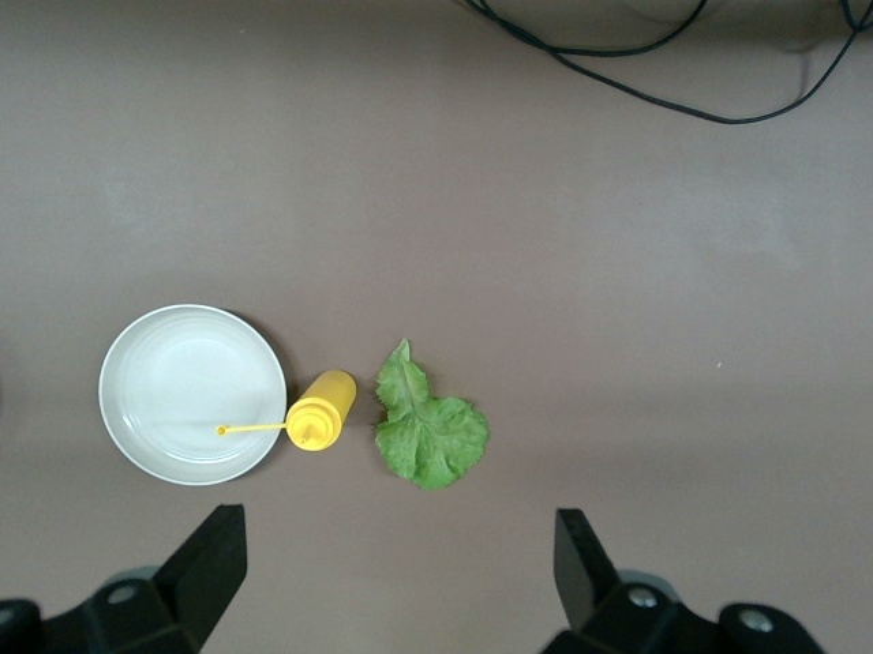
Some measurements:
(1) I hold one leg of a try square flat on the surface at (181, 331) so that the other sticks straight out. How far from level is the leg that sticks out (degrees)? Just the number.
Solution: 74
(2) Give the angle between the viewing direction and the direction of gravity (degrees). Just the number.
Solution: 6
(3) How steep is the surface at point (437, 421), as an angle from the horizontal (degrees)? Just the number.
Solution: 4
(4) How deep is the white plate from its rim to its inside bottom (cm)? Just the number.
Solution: 2.0
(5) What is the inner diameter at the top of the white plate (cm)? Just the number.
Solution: 18.6
